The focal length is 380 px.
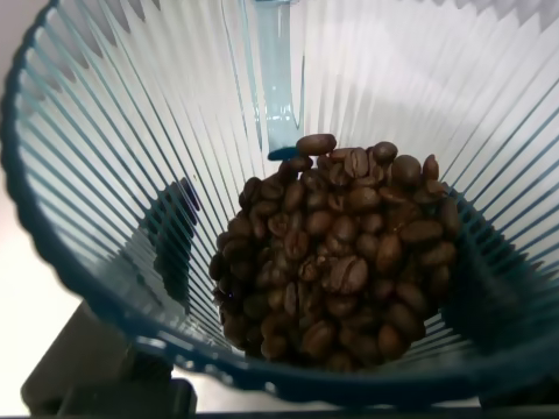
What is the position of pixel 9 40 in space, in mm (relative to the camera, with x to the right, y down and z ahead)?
(-176, -111, 240)

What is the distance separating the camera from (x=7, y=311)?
6.69 inches

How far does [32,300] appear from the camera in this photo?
172mm

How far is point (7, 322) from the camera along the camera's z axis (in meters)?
0.167

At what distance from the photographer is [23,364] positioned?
15.6 centimetres

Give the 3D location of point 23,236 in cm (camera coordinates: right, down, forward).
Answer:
(-13.3, 1.4, 19.3)

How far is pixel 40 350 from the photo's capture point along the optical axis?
15.9cm

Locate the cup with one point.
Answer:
(128, 175)

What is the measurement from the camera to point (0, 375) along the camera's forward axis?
15.4 centimetres

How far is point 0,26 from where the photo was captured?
0.233m

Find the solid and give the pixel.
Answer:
[339, 268]

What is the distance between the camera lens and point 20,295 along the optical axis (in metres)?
0.174
